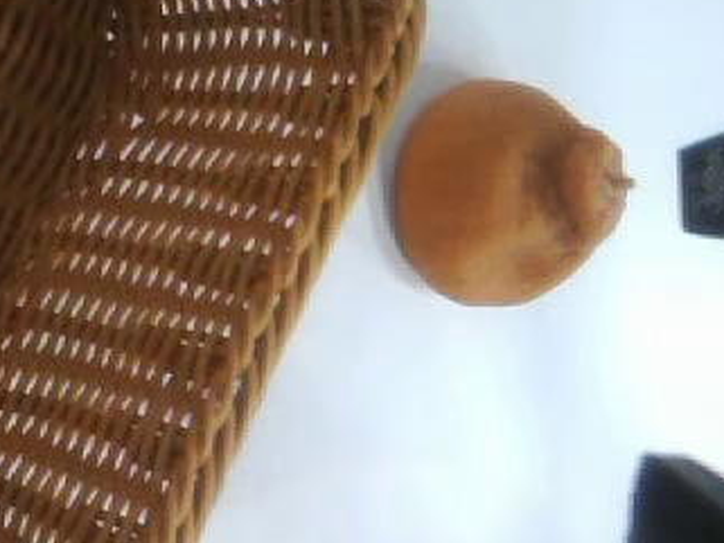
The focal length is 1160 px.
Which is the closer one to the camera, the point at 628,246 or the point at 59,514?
the point at 59,514

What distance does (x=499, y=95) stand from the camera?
1.481 ft

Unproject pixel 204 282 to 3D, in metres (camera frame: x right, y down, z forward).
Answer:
(-0.039, 0.003, 0.286)

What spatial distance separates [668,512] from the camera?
0.111m

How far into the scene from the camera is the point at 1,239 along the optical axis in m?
0.312

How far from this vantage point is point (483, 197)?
0.432m

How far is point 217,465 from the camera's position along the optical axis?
26.4 centimetres

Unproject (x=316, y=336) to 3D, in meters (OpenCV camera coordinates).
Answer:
(-0.017, 0.024, 0.428)

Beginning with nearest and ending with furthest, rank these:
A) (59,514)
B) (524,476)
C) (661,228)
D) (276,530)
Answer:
1. (59,514)
2. (276,530)
3. (524,476)
4. (661,228)

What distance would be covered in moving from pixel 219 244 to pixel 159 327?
26mm

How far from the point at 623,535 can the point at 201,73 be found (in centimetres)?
38.4

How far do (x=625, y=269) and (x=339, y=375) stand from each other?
199mm

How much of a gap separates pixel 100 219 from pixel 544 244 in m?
0.190

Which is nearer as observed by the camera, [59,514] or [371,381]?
[59,514]

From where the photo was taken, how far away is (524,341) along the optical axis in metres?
0.524

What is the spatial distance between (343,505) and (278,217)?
7.68 inches

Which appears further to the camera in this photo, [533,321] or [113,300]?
[533,321]

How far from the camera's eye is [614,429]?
586 mm

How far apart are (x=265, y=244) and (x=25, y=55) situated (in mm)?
87

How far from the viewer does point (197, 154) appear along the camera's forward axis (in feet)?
1.017

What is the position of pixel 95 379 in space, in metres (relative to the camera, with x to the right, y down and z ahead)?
(-0.067, 0.027, 0.288)

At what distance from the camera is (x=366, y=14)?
295mm

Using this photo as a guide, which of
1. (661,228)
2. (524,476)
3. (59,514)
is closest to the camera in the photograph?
(59,514)
